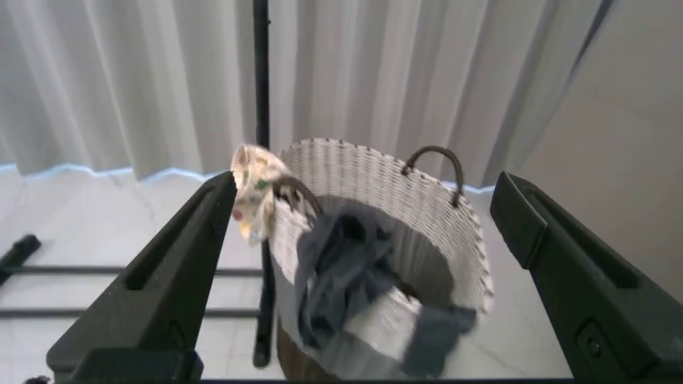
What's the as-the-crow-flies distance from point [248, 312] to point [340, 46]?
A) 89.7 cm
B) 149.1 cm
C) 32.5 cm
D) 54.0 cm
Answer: A) 89.7 cm
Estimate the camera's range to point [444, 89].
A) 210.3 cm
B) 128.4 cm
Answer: B) 128.4 cm
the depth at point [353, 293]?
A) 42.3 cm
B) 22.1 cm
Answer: A) 42.3 cm
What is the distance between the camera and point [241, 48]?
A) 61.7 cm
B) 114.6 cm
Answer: B) 114.6 cm
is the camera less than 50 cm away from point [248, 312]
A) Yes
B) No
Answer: B) No
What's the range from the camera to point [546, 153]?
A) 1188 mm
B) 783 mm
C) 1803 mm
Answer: A) 1188 mm
